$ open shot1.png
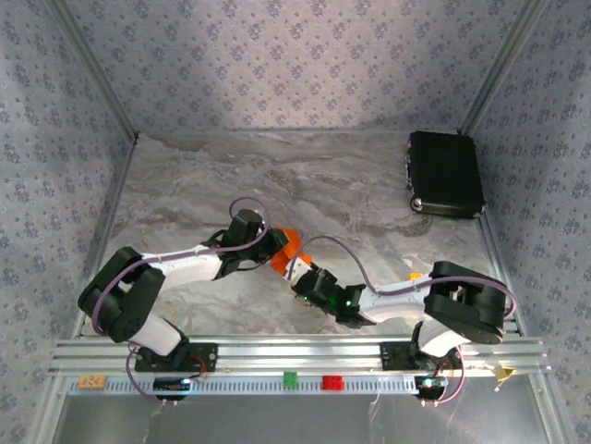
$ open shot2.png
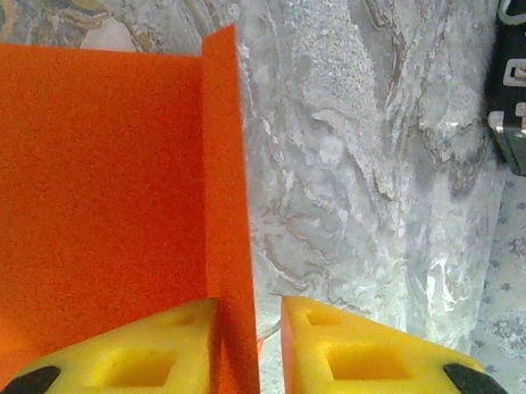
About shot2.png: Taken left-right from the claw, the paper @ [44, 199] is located 5.4 cm to the left.
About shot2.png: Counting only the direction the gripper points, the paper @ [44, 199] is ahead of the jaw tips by 3.0 cm.
